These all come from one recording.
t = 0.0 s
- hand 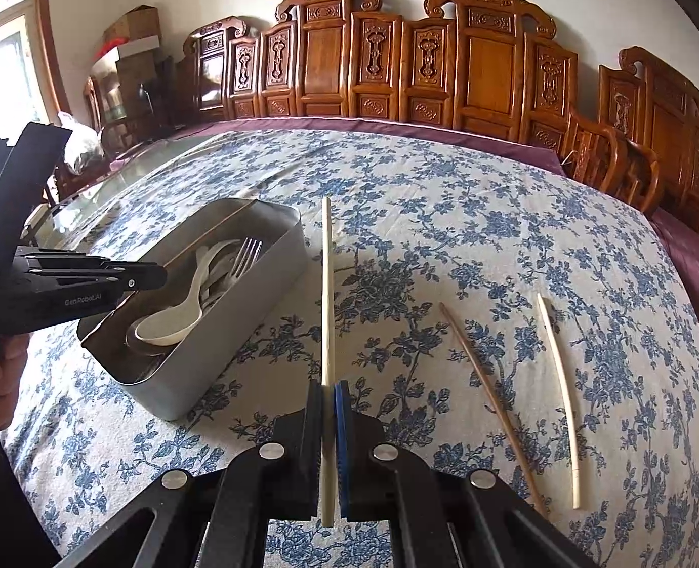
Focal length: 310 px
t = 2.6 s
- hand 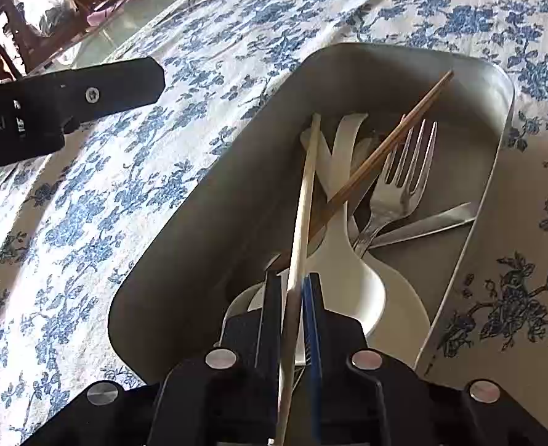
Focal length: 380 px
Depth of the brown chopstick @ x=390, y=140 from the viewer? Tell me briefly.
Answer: Looks like 17.1 cm.
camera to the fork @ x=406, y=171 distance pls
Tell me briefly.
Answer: 19.0 cm, roughly.
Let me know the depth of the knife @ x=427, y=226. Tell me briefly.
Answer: The camera is 17.7 cm from the knife @ x=427, y=226.
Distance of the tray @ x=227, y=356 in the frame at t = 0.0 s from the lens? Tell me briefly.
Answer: The depth is 21.4 cm.
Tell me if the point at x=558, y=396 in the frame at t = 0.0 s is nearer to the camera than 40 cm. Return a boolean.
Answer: true
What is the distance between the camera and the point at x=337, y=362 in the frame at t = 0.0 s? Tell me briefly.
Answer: The point at x=337, y=362 in the frame at t = 0.0 s sits about 21.9 cm away.
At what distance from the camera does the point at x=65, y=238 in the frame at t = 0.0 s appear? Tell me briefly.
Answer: Approximately 42.0 cm.
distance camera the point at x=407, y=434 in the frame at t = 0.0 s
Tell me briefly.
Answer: The point at x=407, y=434 in the frame at t = 0.0 s sits about 17.7 cm away.
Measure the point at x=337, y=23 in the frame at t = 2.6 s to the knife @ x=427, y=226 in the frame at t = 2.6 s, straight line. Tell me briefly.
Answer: approx 24.6 cm
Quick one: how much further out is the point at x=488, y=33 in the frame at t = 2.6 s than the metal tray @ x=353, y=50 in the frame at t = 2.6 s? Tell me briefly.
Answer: My estimate is 4.6 cm.
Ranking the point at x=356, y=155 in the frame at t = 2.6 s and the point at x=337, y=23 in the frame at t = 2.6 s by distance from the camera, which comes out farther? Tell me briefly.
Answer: The point at x=337, y=23 in the frame at t = 2.6 s is more distant.
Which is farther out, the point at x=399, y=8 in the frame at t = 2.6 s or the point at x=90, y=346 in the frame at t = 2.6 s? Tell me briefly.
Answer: the point at x=399, y=8 in the frame at t = 2.6 s
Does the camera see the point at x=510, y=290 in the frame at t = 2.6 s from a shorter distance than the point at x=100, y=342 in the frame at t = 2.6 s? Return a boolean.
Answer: true
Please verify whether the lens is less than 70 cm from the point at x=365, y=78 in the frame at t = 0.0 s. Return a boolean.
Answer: false
